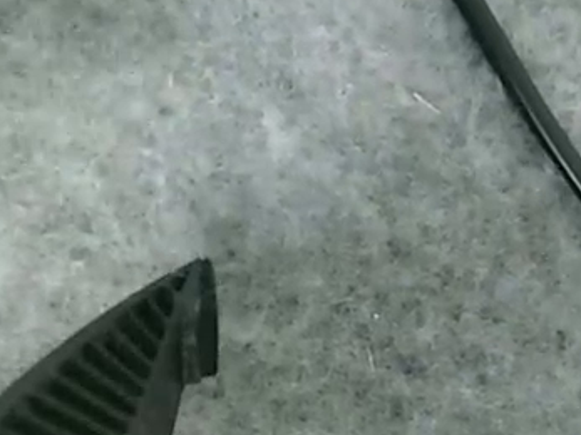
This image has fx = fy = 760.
- Answer this for the image: the surface at (x=67, y=94) closer to the camera than the surface at (x=548, y=348)?
[1] No
[2] Yes
- 2
- I'd like the distance from the camera to the surface at (x=504, y=178).
[1] 36 millimetres
[2] 75 millimetres
[3] 157 millimetres
[4] 17 millimetres
- 3
- In this image, is the surface at (x=54, y=307) over 86 millimetres away from the camera?
[1] No
[2] Yes
- 2
- More than 200 millimetres between the camera and the surface at (x=334, y=114)?
[1] No
[2] Yes
- 1
